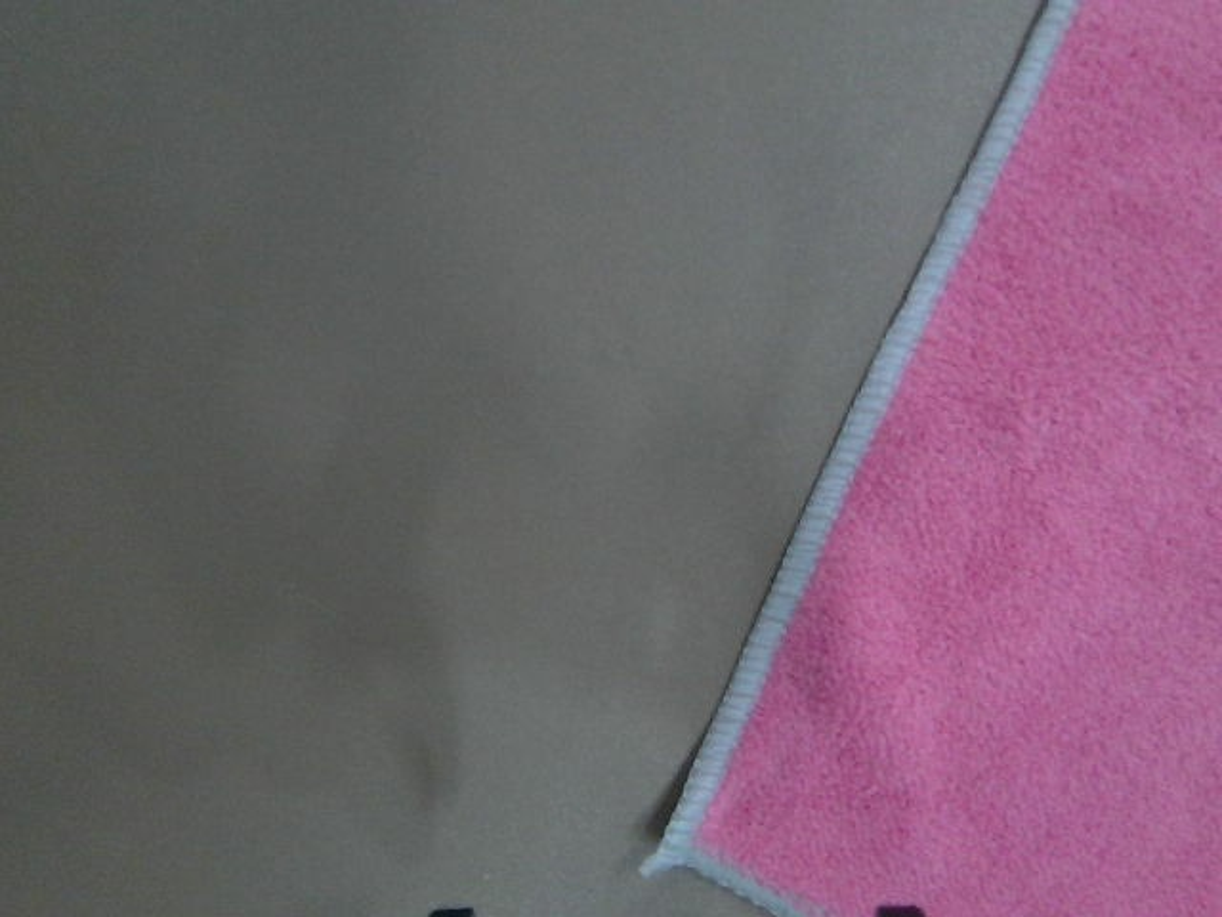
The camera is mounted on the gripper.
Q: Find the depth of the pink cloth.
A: The distance from the camera to the pink cloth is 0.19 m.
